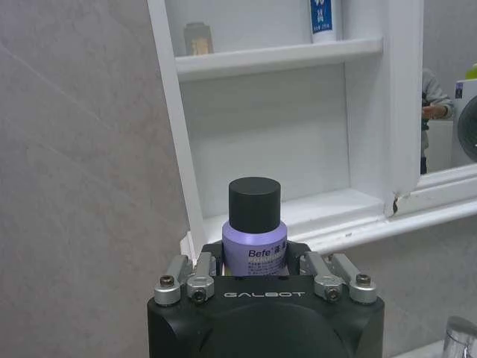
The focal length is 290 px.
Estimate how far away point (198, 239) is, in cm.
36.2
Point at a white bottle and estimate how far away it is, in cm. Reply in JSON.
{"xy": [326, 25], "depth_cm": 40.5}
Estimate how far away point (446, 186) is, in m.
0.425
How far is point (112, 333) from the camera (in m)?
0.465
